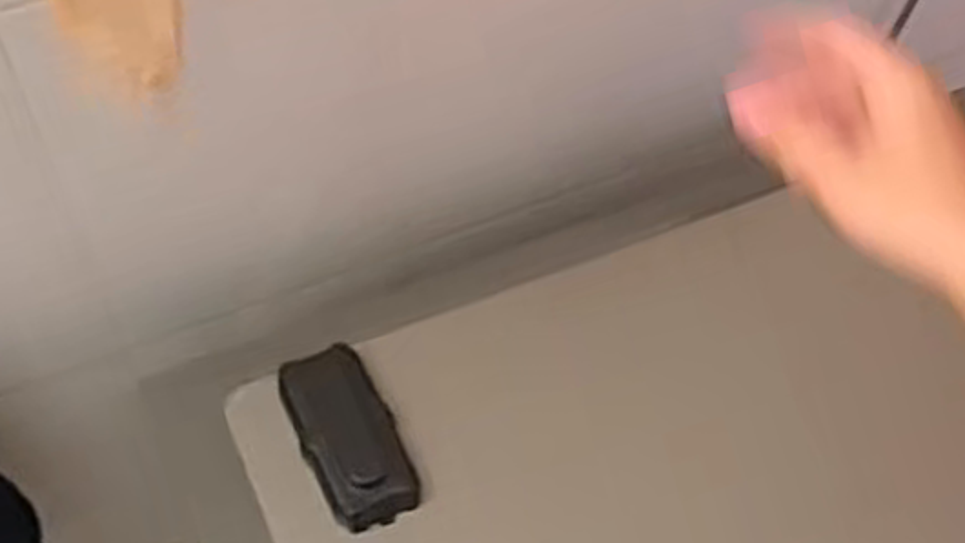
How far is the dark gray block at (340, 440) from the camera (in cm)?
72.8
